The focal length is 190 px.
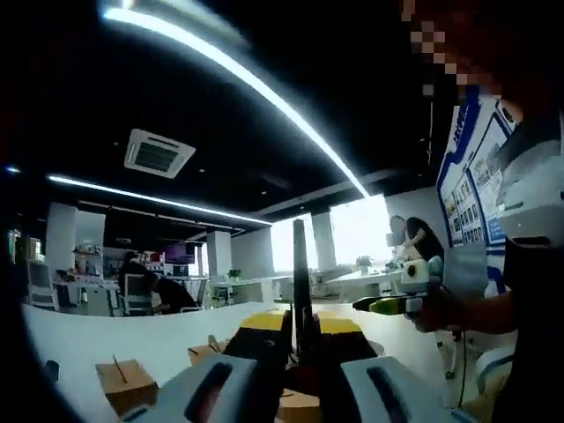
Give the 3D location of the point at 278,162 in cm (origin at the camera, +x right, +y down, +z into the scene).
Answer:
(-29.5, -108.4, 299.9)

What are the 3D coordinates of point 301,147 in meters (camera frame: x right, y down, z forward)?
(0.096, -1.221, 2.685)

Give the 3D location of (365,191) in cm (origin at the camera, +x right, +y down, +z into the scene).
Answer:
(158.6, -80.4, 398.4)

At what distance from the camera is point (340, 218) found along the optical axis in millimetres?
4856

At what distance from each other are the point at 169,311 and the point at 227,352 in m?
2.438

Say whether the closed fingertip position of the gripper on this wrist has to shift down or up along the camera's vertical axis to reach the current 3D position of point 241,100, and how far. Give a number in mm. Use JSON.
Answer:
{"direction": "up", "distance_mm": 1415}

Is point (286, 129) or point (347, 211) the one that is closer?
point (286, 129)

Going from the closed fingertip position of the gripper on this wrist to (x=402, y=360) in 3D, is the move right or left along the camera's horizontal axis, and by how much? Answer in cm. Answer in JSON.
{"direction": "right", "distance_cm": 22.9}

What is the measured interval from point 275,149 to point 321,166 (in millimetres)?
1047

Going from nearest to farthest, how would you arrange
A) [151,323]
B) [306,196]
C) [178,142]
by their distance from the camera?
[151,323], [178,142], [306,196]

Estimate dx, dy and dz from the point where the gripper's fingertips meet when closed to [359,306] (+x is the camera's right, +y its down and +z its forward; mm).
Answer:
(108, 79, 149)

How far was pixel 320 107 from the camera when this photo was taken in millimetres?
1867

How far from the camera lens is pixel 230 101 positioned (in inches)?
62.42

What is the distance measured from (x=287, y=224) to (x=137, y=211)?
4352mm

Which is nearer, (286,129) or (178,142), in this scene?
(178,142)

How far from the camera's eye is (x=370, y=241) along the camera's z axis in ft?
14.361

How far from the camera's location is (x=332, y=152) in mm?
2461

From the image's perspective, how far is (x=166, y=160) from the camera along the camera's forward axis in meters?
1.950

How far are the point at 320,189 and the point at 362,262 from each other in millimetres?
1969

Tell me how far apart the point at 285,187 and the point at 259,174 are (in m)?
0.825

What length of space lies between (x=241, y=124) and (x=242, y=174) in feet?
4.016

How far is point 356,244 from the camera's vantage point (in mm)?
4538

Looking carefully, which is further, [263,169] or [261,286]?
[261,286]

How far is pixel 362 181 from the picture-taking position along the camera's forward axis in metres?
3.731

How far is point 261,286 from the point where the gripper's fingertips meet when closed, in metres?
4.035

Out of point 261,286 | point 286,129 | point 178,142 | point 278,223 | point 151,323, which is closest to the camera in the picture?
point 151,323

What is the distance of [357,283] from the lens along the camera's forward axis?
226.2 cm
